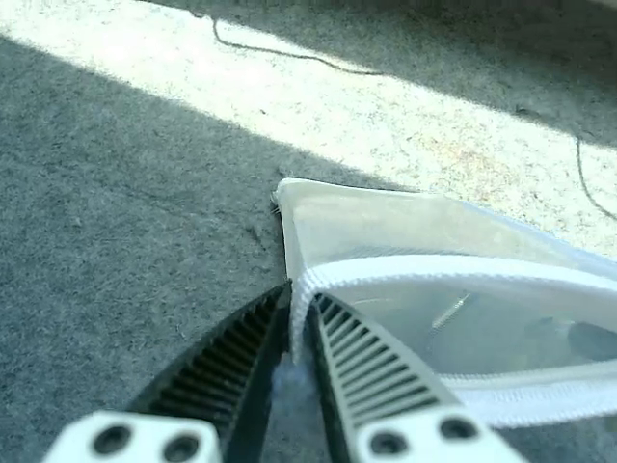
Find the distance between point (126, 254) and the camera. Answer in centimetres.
I'd estimate 30 cm.
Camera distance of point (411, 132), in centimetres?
I'd say 34 cm.
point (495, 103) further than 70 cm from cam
no
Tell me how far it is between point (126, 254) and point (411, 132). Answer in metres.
My estimate is 0.23 m.
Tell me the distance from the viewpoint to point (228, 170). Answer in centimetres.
32 cm or so.
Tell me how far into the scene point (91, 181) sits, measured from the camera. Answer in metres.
I'd say 0.31 m.
